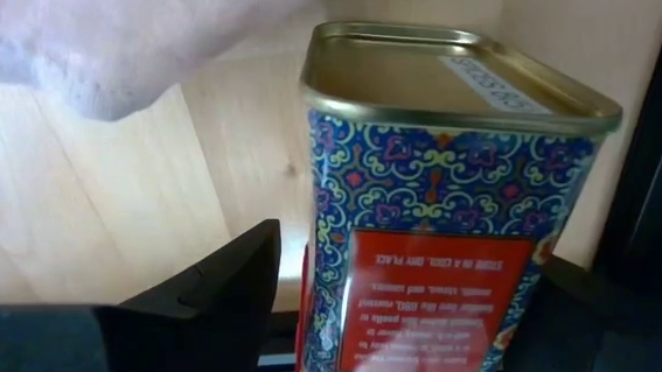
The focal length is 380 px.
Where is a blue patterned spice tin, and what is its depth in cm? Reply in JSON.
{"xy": [458, 133], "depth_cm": 5.3}
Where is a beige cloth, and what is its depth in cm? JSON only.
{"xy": [95, 29], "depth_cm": 6.7}
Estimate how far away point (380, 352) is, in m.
0.076
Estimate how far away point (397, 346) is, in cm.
7.5
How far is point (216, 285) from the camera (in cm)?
6.7
